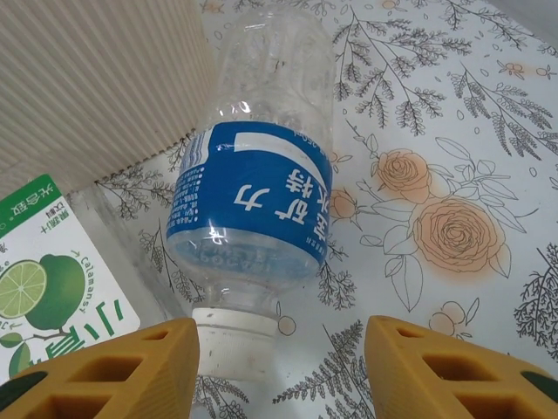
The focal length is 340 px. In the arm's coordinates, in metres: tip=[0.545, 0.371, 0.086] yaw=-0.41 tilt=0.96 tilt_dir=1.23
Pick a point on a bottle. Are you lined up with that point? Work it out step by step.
Bottle: at (254, 201)
Spot straight below the gripper: (297, 356)
Gap right in the picture ≈ -0.008 m
Gap up in the picture ≈ 0.042 m
Picture right, in the arm's axes = (cos(yaw), sin(yaw)) = (cos(-0.41), sin(-0.41)) = (0.917, -0.399)
Picture up, in the arm's axes = (-sin(yaw), cos(yaw)) = (0.399, 0.917)
Move = gap right × picture right + gap up × picture up = -0.008 × (0.917, -0.399) + 0.042 × (0.399, 0.917) = (0.009, 0.042) m
New position = tip + move = (0.545, 0.371) + (0.009, 0.042) = (0.554, 0.413) m
Distance to move = √(0.009² + 0.042²) = 0.043 m
Lined up (within 0.02 m)? 0.043 ≥ 0.02, so no
